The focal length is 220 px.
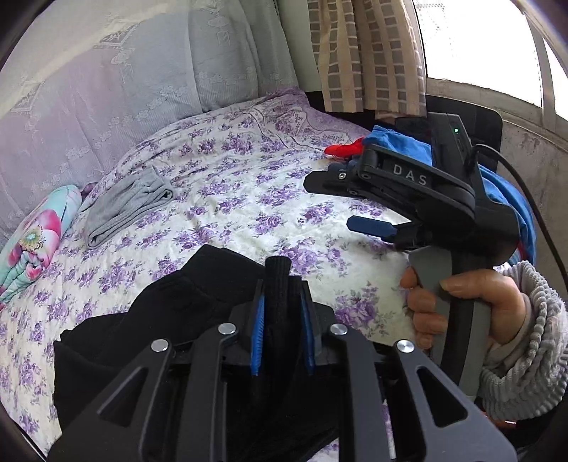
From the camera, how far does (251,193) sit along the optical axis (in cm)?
40.4

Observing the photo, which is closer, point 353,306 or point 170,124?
point 353,306

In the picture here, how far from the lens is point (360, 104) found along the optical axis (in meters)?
0.564

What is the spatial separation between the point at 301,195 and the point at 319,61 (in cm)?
53.4

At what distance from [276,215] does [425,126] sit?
57.9 centimetres

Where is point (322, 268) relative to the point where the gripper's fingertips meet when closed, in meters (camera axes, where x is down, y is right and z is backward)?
(0.002, 0.043, -0.096)

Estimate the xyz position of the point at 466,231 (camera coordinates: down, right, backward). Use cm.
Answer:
(-0.1, 11.6, -10.1)

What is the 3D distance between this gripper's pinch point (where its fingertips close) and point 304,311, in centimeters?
3.8

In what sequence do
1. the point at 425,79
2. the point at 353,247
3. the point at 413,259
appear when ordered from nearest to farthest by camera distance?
the point at 413,259 < the point at 353,247 < the point at 425,79

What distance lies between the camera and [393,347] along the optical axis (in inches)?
2.59

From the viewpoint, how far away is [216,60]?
0.609 metres

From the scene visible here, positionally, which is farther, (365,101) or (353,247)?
(365,101)

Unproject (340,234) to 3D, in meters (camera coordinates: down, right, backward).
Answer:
(0.001, 0.072, -0.264)

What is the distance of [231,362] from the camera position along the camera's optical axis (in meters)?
0.064

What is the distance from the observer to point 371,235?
250 millimetres

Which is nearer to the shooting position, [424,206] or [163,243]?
[424,206]

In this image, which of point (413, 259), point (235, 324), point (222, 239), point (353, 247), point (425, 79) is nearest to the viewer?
point (235, 324)

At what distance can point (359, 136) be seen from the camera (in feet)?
2.008

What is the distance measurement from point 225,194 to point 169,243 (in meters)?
0.162

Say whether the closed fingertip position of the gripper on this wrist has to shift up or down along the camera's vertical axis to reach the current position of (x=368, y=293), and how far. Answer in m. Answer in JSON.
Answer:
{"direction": "down", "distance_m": 0.021}

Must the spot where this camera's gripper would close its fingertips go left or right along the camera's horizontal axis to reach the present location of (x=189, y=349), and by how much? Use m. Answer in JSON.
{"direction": "left", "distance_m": 0.036}

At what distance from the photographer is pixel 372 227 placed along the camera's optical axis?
23.3 cm

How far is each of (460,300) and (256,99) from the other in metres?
0.927

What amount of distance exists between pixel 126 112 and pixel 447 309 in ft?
3.084

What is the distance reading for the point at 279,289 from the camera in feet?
0.370

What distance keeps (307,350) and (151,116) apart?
848mm

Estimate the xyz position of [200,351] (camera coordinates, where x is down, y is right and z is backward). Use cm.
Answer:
(4.1, -2.8, -6.4)
